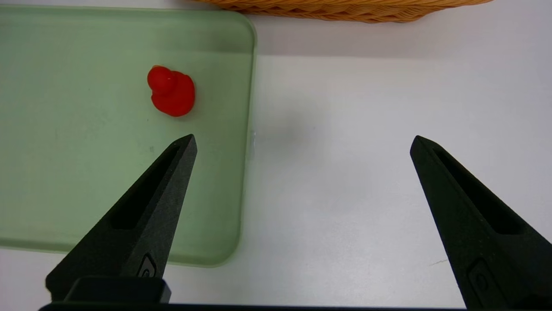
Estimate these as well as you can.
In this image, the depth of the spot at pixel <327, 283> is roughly 28cm.
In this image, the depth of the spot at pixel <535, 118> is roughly 28cm.
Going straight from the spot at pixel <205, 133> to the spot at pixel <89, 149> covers 13cm.
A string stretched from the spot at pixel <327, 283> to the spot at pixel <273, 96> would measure 20cm.
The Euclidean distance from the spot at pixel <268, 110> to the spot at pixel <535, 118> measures 28cm.
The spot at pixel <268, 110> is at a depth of 30cm.
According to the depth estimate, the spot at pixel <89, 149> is 31cm from the camera.
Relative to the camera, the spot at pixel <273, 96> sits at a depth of 30cm.
